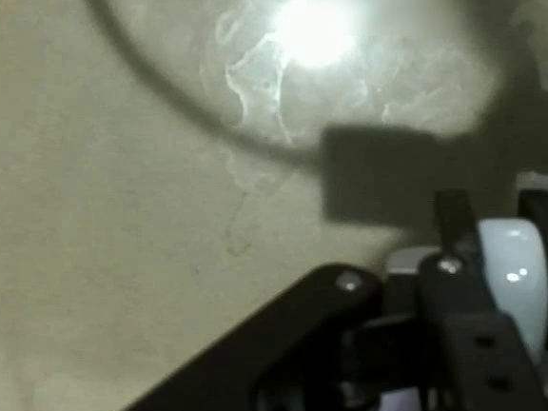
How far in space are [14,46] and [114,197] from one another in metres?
0.049

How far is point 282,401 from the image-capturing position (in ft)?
0.344

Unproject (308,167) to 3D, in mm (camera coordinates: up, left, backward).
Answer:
(11, -10, -197)

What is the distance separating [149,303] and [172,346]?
0.016m

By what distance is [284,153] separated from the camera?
19.7 cm

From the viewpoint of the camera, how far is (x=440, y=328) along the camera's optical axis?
0.101 m

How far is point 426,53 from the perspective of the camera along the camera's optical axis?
7.08 inches

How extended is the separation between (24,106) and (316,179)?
0.084 m

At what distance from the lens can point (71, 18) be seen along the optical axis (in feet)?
0.641

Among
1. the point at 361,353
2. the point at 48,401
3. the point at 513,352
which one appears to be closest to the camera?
the point at 513,352

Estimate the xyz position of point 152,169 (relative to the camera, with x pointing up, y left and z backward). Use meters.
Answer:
(0.010, 0.034, -0.206)

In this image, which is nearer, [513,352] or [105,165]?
[513,352]

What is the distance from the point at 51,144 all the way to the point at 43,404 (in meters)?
0.089

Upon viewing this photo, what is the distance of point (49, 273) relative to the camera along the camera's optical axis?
0.736 ft

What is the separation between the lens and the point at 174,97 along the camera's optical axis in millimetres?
197

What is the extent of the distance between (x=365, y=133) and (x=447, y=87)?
26 millimetres

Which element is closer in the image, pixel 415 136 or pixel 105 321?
pixel 415 136

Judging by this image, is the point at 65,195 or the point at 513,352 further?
the point at 65,195

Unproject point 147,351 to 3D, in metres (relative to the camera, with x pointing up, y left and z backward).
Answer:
(-0.045, 0.038, -0.228)

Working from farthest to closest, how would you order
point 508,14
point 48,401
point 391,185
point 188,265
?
point 48,401, point 188,265, point 391,185, point 508,14

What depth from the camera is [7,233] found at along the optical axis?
0.729 feet

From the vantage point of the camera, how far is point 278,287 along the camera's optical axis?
0.212 m
